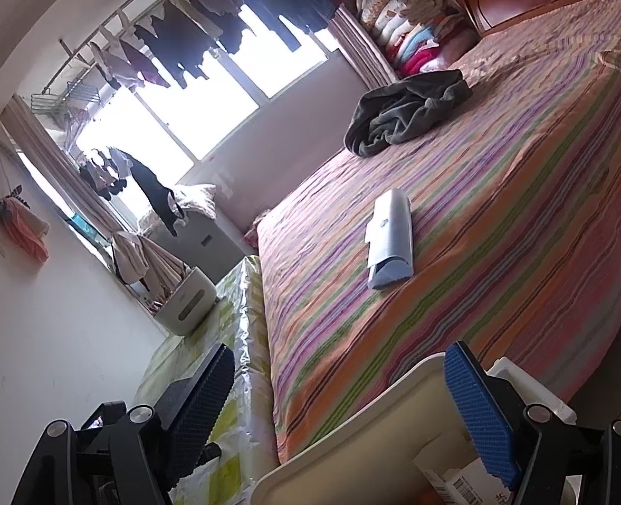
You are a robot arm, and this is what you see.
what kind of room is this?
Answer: It looks like a bedroom with a large bed and a window.
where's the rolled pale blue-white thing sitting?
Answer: on the striped bedspread
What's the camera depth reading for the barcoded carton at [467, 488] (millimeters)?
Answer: 174
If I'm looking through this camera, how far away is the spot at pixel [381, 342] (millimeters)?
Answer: 291
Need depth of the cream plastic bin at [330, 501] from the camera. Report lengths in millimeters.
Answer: 222
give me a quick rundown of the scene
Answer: A tilted view of a bed with a multicolored striped cover, with a crumpled dark grey cloth and a rolled pale item on it. Clothes hang near a bright window, and a white container sits on a surface with a yellow-green checked cover. In the foreground, two black gripper fingers with ridged pads frame a cream bin holding a carton.
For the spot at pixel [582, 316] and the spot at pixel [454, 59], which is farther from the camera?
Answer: spot at pixel [454, 59]
